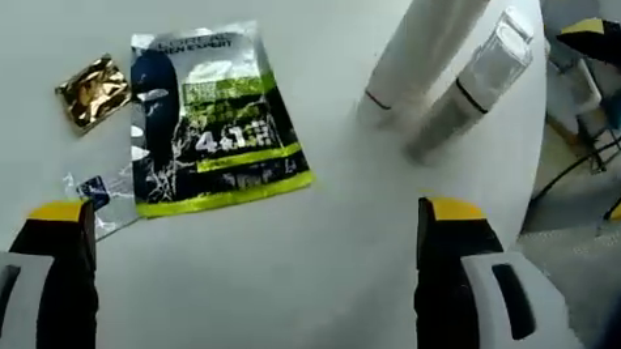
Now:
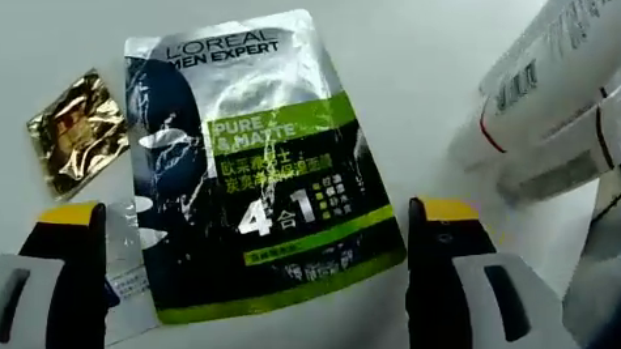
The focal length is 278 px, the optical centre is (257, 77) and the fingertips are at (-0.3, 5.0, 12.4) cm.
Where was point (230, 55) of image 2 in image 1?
[200, 47]
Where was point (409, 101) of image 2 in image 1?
[320, 80]
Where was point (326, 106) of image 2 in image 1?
[257, 79]
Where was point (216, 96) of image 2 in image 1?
[189, 71]
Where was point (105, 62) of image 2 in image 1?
[116, 49]
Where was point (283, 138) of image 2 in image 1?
[228, 96]
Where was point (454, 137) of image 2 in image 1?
[357, 104]
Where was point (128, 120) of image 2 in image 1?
[130, 85]
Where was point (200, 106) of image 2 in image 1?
[178, 76]
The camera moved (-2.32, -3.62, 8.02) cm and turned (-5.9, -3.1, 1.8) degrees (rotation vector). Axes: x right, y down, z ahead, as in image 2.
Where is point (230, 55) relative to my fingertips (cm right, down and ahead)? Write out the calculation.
In image 1: (200, 47)
Lens distortion: small
Corrected for the turn = (200, 47) rotated by (5.9, 3.1, -1.8) degrees = (213, 20)
Shift in y = 20 - 55 = -35 px
Pixels from centre = 20 - 77 = -57 px
Depth = (focal length * move down - pixels from centre * move ahead) / shift = (278 * (-3.62) - (-57) * 8.02) / (-35) = (-1006.36 - (-457.14)) / (-35) = -549.22 / (-35) = 15.7 cm
Right of the camera = (x - centre x) * depth / focal length = (230 - 257) * 15.7 / 278 = -1.5 cm
Down from the camera = (y - centre y) * depth / focal length = (55 - 77) * 15.7 / 278 = -1.2 cm
Offset = (right, down, depth) - fingertips = (-1.5, -1.2, 15.7) - (-0.3, 5.0, 12.4) = (-1.2, -6.2, 3.3) cm
Between the fingers? no
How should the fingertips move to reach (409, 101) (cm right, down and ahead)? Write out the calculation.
In image 1: (320, 80)
Lens distortion: too large to triangulate
Depth by eye ~ 14.5 cm
Right of the camera ~ 8.9 cm
Down from the camera ~ 1.4 cm
Offset = (right, down, depth) - fingertips = (8.9, 1.4, 14.5) - (-0.3, 5.0, 12.4) = (9.2, -3.6, 2.1) cm
Between the fingers? no
